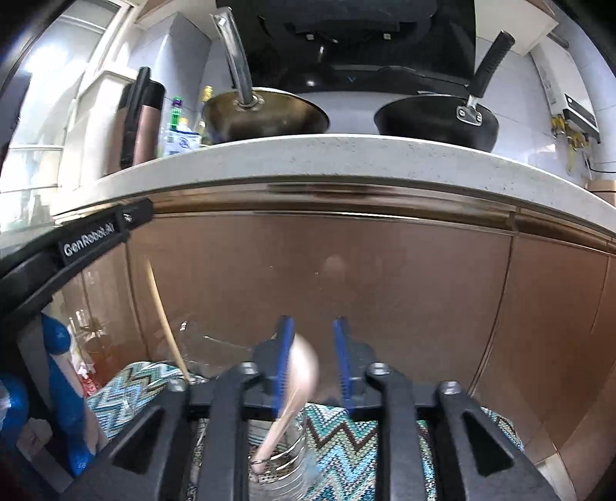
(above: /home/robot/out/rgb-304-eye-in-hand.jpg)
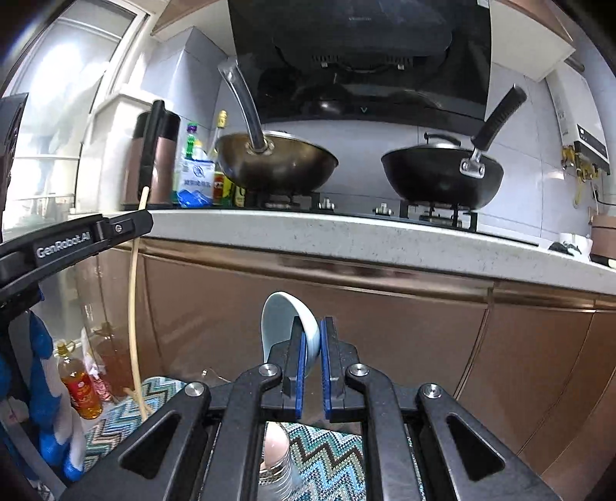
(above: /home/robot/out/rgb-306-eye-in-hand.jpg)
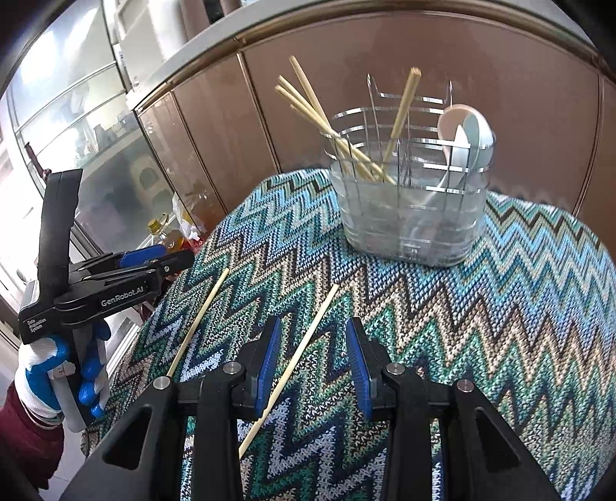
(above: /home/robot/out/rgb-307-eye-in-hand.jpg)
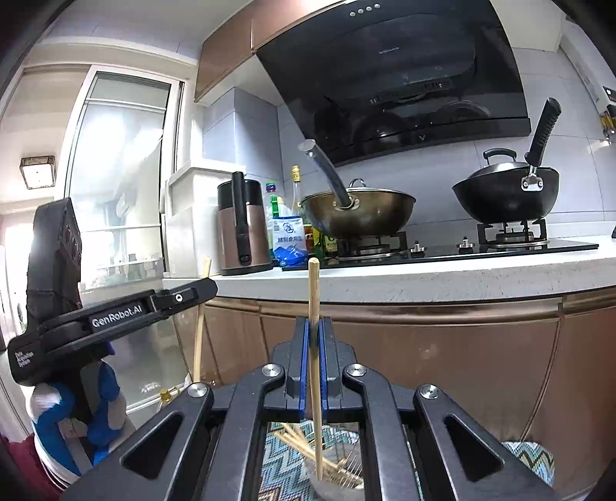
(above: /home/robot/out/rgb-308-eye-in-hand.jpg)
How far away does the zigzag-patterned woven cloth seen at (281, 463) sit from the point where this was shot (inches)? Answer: roughly 12.9 in
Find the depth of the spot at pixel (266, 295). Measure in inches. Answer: roughly 18.6 in
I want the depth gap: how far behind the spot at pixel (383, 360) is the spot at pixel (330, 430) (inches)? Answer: roughly 2.4 in
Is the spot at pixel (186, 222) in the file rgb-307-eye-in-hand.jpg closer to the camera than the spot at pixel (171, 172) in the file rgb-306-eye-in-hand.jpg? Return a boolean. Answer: false
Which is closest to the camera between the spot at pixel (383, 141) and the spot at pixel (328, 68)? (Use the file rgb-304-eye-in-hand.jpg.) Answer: the spot at pixel (383, 141)
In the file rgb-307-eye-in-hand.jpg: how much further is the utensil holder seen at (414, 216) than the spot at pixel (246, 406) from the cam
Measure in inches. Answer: roughly 4.7 in
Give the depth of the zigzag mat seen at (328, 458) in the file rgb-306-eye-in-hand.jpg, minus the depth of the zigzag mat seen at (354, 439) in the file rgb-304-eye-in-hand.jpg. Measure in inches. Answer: 1.6 in
